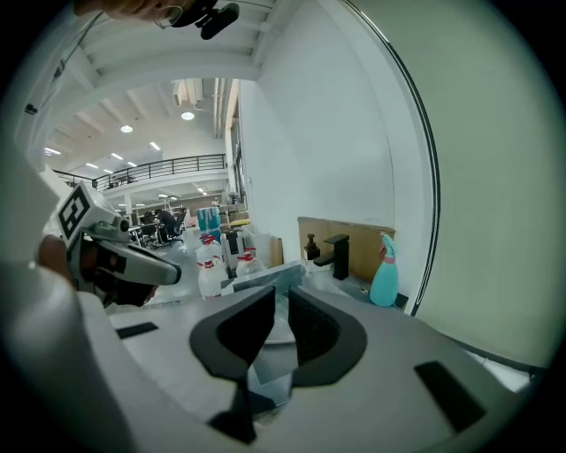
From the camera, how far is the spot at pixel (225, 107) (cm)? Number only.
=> 346.3
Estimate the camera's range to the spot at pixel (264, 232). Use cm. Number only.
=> 167.6
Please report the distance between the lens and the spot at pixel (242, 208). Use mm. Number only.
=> 2964
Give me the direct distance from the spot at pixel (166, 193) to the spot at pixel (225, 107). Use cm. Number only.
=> 435.8
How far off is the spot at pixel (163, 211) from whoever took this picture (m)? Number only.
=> 2.811
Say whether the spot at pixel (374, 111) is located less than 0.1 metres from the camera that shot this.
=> no
